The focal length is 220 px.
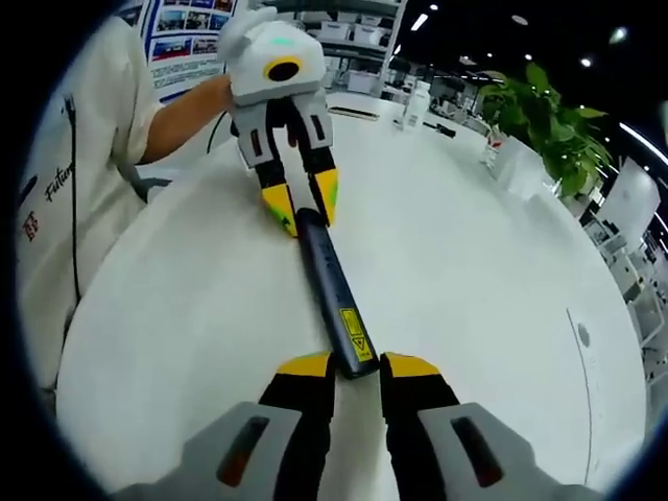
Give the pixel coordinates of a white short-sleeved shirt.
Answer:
(78, 177)

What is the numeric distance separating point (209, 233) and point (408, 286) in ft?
0.605

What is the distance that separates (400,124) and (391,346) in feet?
2.344

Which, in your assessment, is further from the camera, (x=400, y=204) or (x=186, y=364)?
(x=400, y=204)

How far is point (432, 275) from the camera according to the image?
188 millimetres

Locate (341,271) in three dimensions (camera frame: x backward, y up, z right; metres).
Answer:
(-0.156, -0.011, -0.008)

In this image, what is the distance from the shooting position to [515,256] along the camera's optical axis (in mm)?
242

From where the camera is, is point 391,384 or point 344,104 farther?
point 344,104

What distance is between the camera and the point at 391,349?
0.443ft

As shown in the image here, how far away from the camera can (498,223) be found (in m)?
0.291

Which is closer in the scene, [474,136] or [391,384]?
[391,384]

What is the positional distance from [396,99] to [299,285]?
15.569ft

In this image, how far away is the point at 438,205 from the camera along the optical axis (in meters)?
0.281

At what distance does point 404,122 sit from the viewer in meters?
0.548

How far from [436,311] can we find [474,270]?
3.07 inches

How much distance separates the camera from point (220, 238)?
17.1 centimetres

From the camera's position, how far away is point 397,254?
198 mm

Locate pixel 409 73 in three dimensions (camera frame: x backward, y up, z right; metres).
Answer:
(-3.786, 4.400, 1.366)
